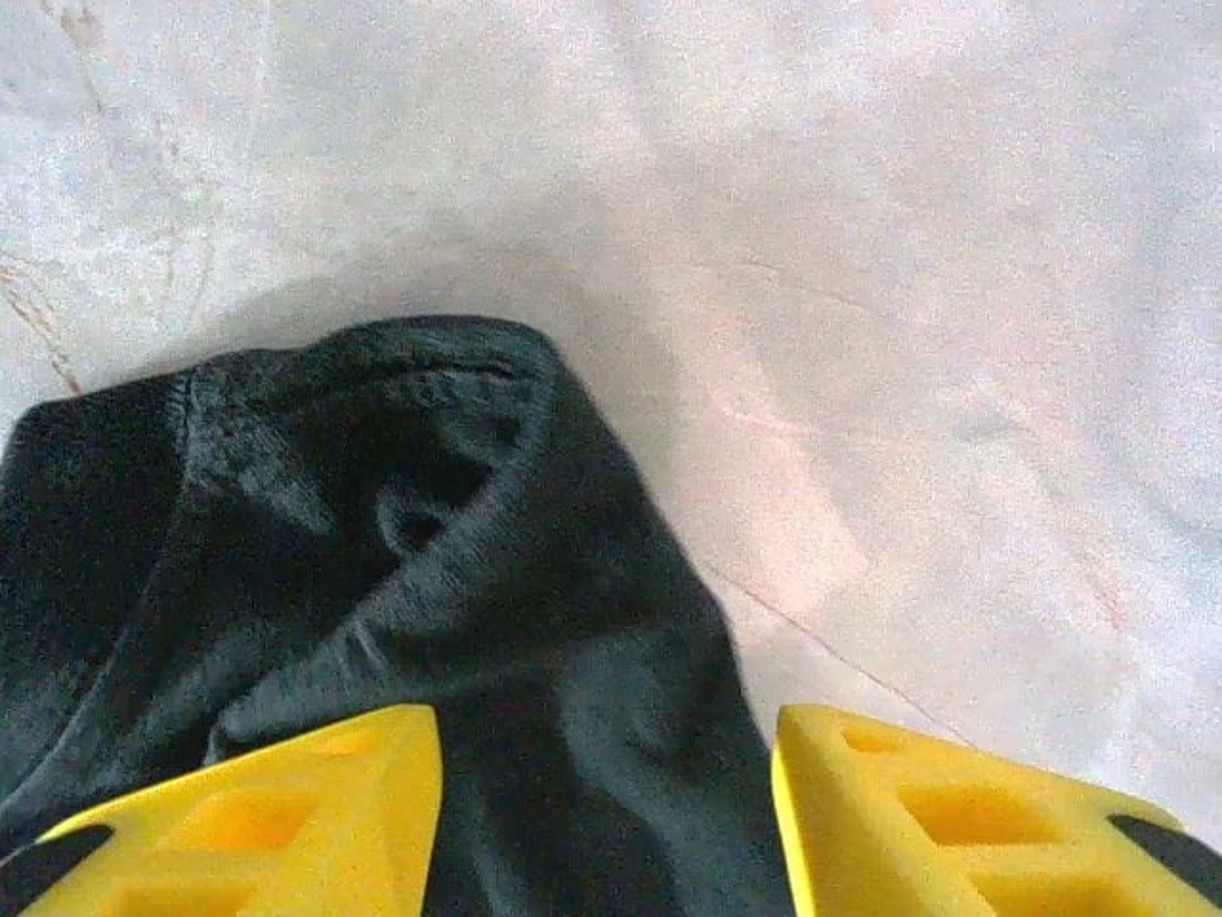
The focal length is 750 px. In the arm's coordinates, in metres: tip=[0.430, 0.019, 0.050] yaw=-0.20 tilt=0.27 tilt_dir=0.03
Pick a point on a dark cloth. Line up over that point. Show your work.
Dark cloth: pixel (264, 545)
Where the gripper would land: (572, 657)
Gap right in the image ≈ -0.040 m
Gap up in the image ≈ 0.020 m
Image right, in the arm's axes = (cos(yaw), sin(yaw)) = (cos(-0.20), sin(-0.20)) = (0.980, -0.199)
Image up, in the arm's axes = (-sin(yaw), cos(yaw)) = (0.199, 0.980)
Move = gap right × image right + gap up × image up = -0.040 × (0.980, -0.199) + 0.020 × (0.199, 0.980) = (-0.035, 0.028) m
New position = tip + move = (0.430, 0.019) + (-0.035, 0.028) = (0.395, 0.047) m
Distance to move = √((-0.035)² + 0.028²) = 0.045 m
Lined up before moving (within 0.02 m)? 0.045 ≥ 0.02, so no
